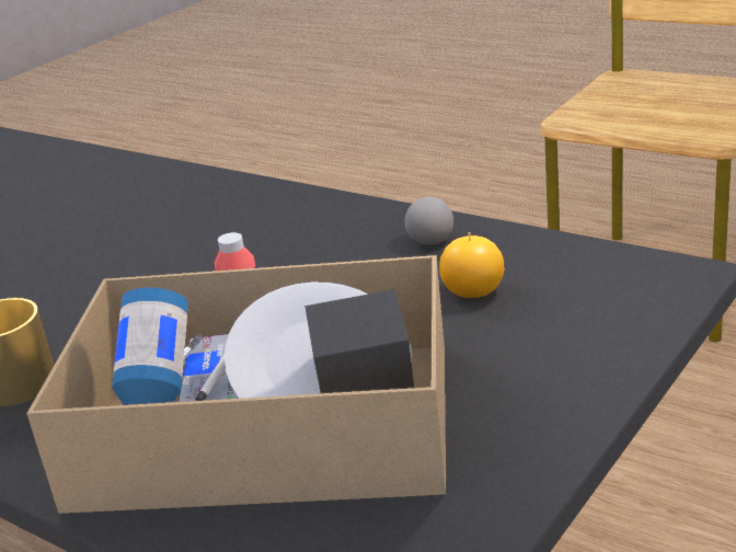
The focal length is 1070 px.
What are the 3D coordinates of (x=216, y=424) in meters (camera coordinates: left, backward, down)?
(0.140, -0.984, 0.137)

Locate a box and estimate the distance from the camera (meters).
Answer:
[360, 344], 1.011 meters

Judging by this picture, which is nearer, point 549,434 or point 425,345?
point 549,434

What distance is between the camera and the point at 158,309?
1085mm

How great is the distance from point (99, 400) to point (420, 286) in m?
0.374

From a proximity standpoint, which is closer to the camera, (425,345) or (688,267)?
(425,345)

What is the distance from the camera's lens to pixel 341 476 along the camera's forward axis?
1.005m

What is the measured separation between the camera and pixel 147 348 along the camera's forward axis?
3.492ft

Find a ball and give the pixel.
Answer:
[428, 221]

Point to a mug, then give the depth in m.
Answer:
[8,355], 1.201 m

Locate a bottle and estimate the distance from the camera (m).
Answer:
[150,346], 1.066 m

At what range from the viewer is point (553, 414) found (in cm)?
109.9

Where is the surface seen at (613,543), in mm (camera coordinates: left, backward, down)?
(-422, -1831, 460)

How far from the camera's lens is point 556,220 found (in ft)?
7.978

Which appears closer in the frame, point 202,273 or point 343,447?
point 343,447

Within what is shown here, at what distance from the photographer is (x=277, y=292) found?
3.745 ft

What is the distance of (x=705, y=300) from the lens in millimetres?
1263

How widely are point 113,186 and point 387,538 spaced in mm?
1013

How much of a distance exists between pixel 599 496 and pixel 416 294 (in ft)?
2.984

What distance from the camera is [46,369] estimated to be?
4.085ft

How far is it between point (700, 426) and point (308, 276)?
1179 mm
